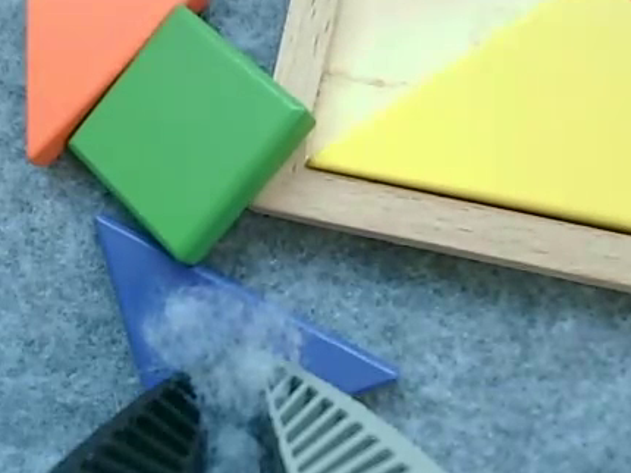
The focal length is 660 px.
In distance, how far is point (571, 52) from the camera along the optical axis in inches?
5.04

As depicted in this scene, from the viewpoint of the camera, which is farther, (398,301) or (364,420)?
(398,301)

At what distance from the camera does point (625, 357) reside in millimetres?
131

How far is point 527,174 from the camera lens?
12.5 centimetres

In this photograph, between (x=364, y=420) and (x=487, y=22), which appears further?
(x=487, y=22)

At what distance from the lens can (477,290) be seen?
131mm

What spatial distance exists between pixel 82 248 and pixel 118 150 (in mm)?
22

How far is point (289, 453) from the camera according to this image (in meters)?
0.093

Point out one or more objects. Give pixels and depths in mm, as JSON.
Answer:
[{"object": "green square", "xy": [188, 130], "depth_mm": 120}, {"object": "darker blue triangle", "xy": [179, 297], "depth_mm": 121}, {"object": "orange parallelogram", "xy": [112, 11], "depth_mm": 126}, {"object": "tray", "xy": [310, 56], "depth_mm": 126}]

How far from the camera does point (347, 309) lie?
0.130 m

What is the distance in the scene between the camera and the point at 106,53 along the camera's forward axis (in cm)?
12.6

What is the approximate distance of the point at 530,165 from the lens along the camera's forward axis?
12.5cm

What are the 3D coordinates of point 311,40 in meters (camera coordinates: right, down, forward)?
(-0.001, -0.037, 0.127)

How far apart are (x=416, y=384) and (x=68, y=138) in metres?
0.083

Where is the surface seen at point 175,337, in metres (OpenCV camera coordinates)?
(-0.026, 0.018, 0.119)

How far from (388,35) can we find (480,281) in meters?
0.052

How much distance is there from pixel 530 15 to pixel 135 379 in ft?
0.336
